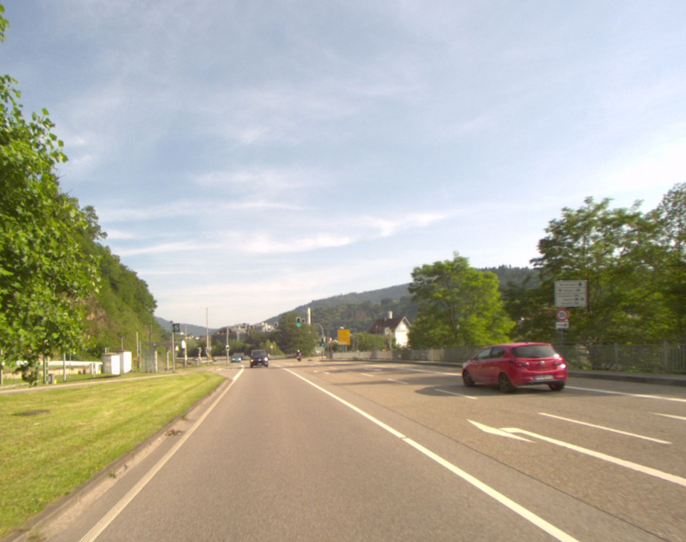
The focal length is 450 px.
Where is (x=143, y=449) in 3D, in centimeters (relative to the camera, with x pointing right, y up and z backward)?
(-342, -301, -688)

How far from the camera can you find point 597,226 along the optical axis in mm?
31075

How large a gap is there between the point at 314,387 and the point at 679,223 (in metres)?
20.9

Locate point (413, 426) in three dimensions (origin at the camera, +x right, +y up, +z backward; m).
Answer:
(1.40, -3.22, -9.17)

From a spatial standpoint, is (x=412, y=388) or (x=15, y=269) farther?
(x=412, y=388)

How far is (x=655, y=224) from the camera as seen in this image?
28702 mm

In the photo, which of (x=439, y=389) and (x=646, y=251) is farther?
(x=646, y=251)

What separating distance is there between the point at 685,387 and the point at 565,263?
18.5 meters

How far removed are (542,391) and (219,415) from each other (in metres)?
8.42

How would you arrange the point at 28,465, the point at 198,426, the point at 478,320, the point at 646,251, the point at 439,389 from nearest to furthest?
the point at 28,465, the point at 198,426, the point at 439,389, the point at 646,251, the point at 478,320

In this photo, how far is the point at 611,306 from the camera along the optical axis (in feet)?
90.7

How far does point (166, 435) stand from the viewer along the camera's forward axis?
27.0 feet

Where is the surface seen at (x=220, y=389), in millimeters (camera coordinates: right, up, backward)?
(-5705, -5435, -19635)

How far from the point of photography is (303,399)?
48.8 ft

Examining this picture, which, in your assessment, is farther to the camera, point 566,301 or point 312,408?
point 566,301

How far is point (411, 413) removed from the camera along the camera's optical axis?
1108cm

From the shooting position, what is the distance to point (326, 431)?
348 inches

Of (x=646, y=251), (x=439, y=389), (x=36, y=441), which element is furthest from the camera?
(x=646, y=251)

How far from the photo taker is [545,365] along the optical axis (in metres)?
12.2

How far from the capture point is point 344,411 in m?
11.6

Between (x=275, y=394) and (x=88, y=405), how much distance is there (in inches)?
266

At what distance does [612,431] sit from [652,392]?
22.0 ft

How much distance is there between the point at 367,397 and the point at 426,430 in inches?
242
